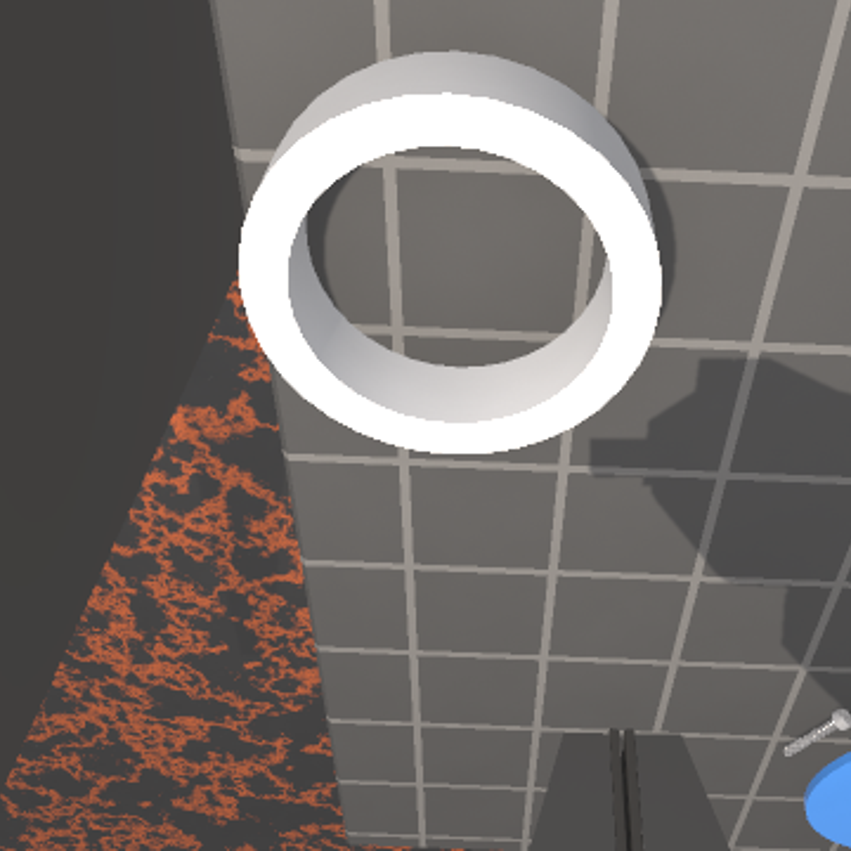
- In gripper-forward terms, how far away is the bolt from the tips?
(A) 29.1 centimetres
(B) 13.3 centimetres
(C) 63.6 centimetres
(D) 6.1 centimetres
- (B)
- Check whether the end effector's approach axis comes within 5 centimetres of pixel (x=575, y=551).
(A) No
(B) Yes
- (A)
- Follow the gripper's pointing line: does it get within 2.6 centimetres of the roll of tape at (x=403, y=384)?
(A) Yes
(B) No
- (B)
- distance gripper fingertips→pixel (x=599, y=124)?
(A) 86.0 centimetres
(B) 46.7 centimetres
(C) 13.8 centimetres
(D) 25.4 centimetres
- (C)
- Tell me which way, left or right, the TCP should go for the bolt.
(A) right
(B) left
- (A)
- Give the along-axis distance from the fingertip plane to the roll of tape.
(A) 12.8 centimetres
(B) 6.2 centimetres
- (A)
